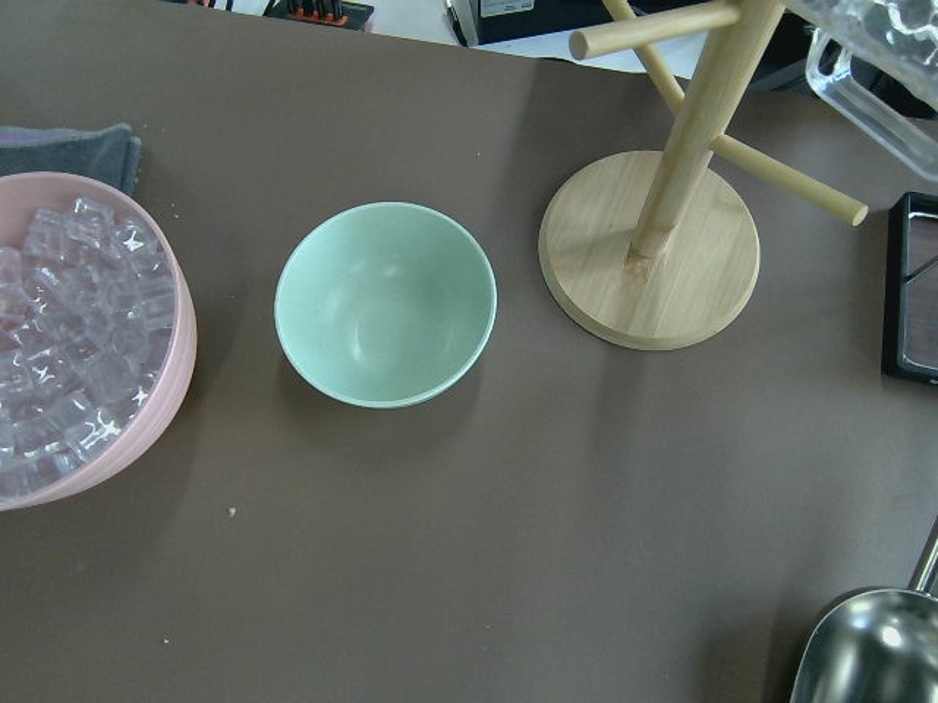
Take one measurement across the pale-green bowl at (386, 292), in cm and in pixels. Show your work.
Physical size ~ 13.3 cm
Opposite edges: (274, 304), (496, 304)
Size in pixels = 496 - 274 = 222 px
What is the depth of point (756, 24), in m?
0.266
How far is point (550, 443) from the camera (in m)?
0.434
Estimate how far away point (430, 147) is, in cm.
51.0
